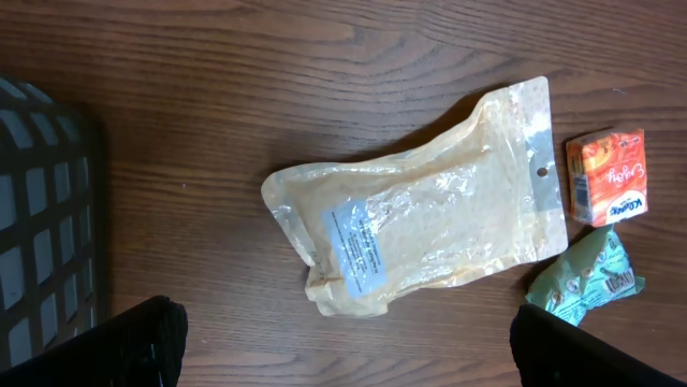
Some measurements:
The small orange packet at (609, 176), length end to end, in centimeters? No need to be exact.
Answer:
around 8cm
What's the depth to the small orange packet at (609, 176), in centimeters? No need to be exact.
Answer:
28cm.
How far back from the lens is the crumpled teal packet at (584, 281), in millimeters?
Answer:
Depth: 296mm.
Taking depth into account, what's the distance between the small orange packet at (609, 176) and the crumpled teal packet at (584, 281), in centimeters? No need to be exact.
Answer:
Best guess: 9cm.
